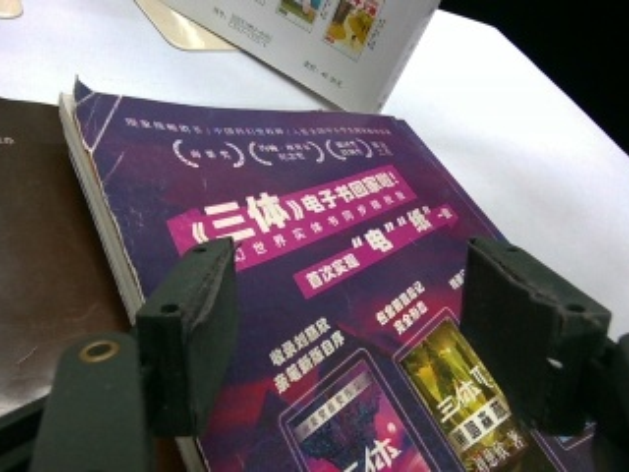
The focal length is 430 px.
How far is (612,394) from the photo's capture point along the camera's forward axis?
0.207ft

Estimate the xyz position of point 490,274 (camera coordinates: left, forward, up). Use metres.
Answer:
(-0.037, 0.089, -0.008)

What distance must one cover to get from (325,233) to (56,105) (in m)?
0.12

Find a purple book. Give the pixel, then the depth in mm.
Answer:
(293, 197), 174 mm

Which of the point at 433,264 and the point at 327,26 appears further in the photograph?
the point at 327,26

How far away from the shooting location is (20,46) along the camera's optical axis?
191mm

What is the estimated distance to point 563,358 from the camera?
70 mm

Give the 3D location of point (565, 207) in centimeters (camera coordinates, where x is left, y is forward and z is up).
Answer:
(-20.2, 34.1, 2.3)

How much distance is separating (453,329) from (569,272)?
159mm

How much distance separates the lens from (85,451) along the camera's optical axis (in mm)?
46

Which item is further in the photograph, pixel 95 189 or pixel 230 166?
pixel 230 166

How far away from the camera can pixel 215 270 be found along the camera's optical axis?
84 millimetres

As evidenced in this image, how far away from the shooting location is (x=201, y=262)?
0.280 ft

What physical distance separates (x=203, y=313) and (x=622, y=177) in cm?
51.9

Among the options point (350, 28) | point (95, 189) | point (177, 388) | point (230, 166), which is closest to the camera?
point (177, 388)

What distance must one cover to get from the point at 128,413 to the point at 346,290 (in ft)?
0.36

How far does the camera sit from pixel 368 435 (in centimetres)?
12.5

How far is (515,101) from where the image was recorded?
17.97 inches
